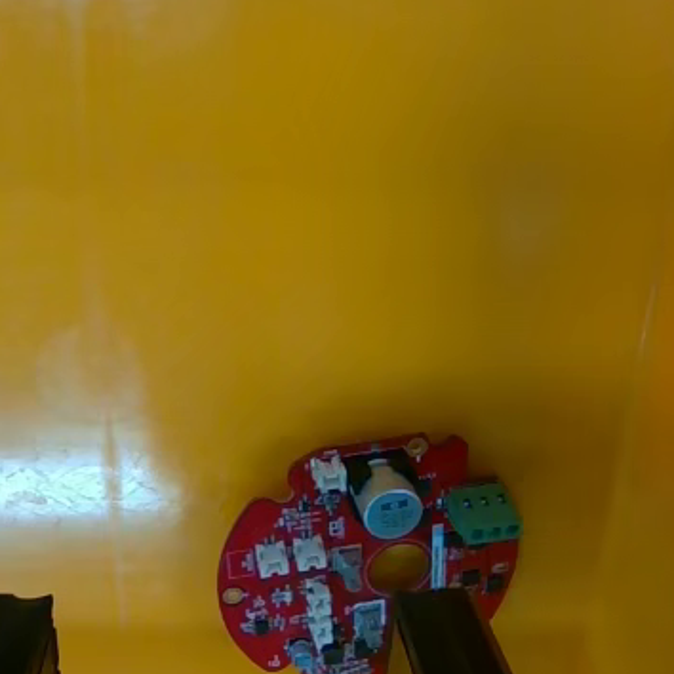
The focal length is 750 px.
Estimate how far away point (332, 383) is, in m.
0.209
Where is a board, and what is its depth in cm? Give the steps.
Location: (362, 570)
Opposite edges: (231, 639), (492, 478)
Apparent span = sqrt((492 - 231)**2 + (639 - 478)**2) = 307 px
Physical span ~ 9.1 cm
Distance from the camera = focal length * physical span / apparent span = 750 * 9.1 / 307 = 22.2 cm
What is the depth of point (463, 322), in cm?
20.1
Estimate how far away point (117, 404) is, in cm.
21.4
